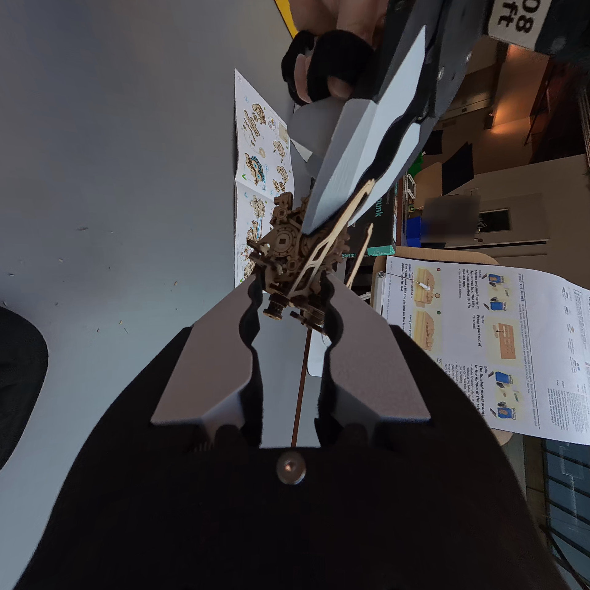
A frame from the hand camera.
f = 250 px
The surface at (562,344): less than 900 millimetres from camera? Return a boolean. true
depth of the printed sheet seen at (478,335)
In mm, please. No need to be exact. 435
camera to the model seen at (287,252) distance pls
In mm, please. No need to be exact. 140
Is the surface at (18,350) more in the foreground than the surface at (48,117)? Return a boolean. true
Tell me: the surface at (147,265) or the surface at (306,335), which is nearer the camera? surface at (147,265)
